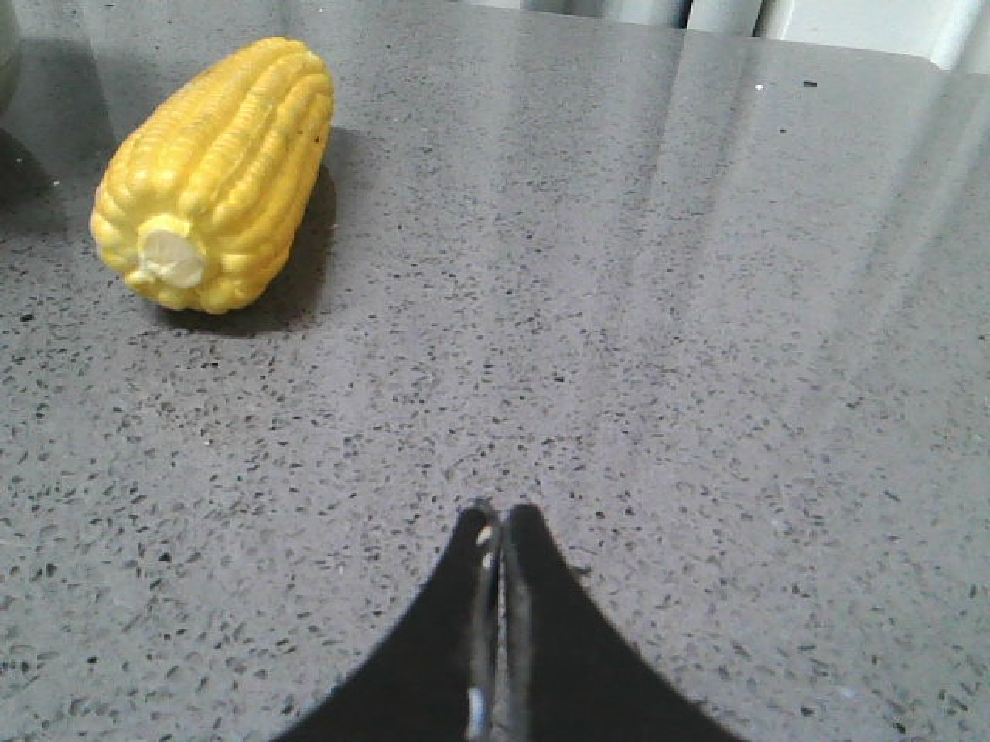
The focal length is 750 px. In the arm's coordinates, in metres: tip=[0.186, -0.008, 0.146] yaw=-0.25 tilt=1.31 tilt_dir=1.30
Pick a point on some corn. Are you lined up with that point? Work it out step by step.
Corn: at (218, 172)
Where the gripper would land if it went straight down: (489, 698)
Error right in the picture ≈ -0.072 m
Error up in the picture ≈ 0.111 m
Picture right, in the arm's axes = (cos(yaw), sin(yaw)) = (cos(-0.25), sin(-0.25)) = (0.969, -0.247)
Picture up, in the arm's axes = (-sin(yaw), cos(yaw)) = (0.247, 0.969)
Move = error right * picture right + error up * picture up = -0.072 * (0.969, -0.247) + 0.111 * (0.247, 0.969) = (-0.042, 0.125) m
Goal = tip + move = (0.186, -0.008) + (-0.042, 0.125) = (0.144, 0.117) m
Length of the move = sqrt((-0.042)^2 + 0.125^2) = 0.132 m
Lined up (within 0.02 m)? 0.132 >= 0.02, so no
